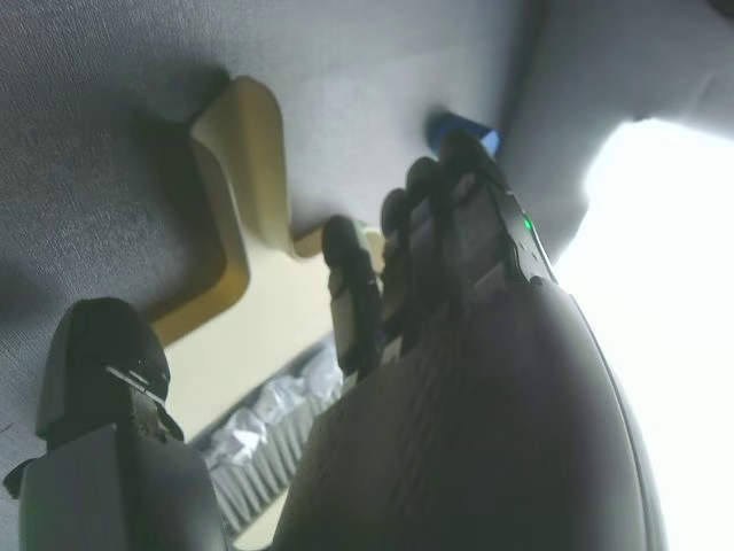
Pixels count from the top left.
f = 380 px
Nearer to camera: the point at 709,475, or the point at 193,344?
point at 193,344
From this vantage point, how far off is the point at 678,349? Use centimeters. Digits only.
41.1
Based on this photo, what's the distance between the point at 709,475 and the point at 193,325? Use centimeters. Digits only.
61.0
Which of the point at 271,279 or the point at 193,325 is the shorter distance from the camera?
point at 193,325
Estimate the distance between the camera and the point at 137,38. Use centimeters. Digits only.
10.9
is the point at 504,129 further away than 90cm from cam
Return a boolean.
false
